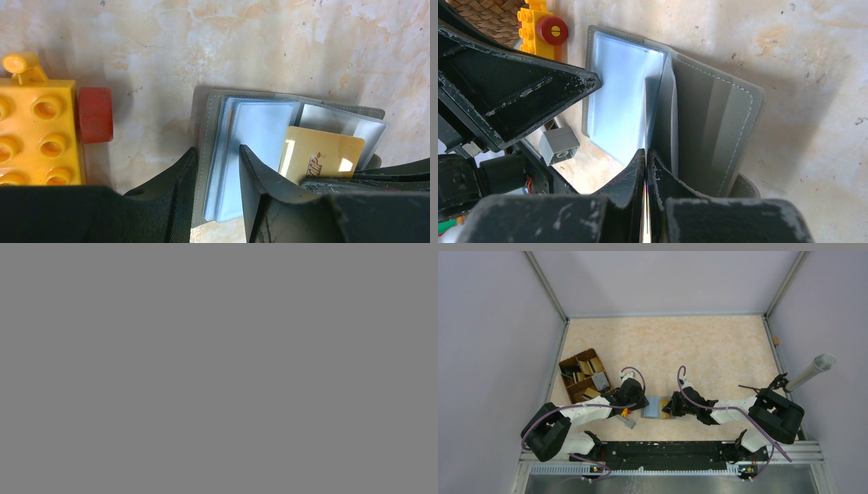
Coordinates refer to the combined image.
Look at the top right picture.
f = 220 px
The grey brick near column 558, row 145 is roughly 4.5 centimeters across.
The camera's distance to the grey brick near column 558, row 145 comes out to 24.3 centimeters.
